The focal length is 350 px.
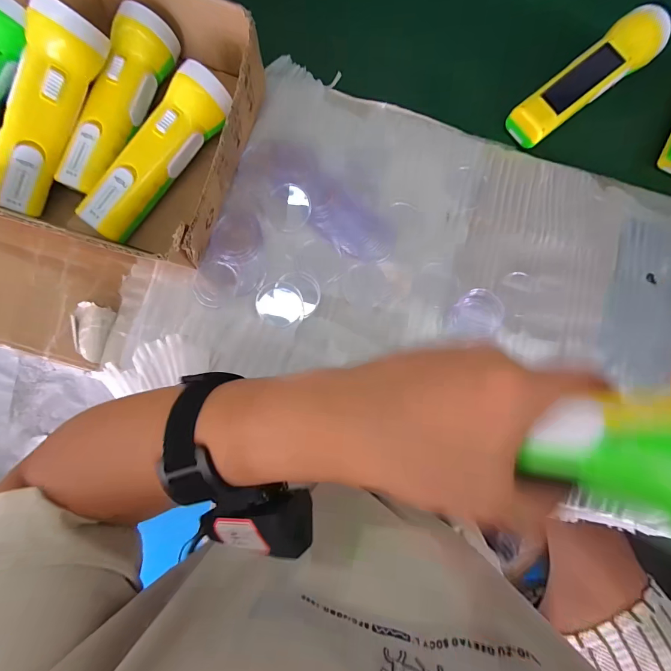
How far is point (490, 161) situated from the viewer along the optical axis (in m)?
0.356

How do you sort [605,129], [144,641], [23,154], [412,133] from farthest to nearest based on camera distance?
[605,129] → [412,133] → [23,154] → [144,641]

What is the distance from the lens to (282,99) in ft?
1.086

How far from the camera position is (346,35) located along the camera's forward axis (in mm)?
651

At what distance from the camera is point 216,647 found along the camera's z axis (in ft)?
0.571

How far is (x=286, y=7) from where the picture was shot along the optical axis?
23.72 inches

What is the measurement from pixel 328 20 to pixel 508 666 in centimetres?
89.3

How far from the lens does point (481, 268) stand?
1.146ft

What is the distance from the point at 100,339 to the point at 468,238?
1.198 ft

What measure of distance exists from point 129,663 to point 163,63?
1.409 feet

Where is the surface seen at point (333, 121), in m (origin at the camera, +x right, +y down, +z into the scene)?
(-0.003, -0.212, 0.335)

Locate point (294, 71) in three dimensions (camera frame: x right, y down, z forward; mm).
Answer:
(-42, -270, 344)

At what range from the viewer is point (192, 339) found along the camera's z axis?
12.39 inches

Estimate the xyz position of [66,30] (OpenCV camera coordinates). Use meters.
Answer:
(-0.207, -0.236, 0.252)

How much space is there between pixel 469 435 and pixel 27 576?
215 mm

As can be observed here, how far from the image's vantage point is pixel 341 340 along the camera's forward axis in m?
0.329

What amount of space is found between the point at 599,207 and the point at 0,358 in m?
1.122

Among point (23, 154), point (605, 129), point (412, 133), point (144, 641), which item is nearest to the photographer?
point (144, 641)

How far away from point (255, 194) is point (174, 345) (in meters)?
0.162

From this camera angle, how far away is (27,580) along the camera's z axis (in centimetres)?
16.2

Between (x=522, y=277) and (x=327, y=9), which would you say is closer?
(x=522, y=277)

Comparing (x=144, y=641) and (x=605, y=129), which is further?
(x=605, y=129)
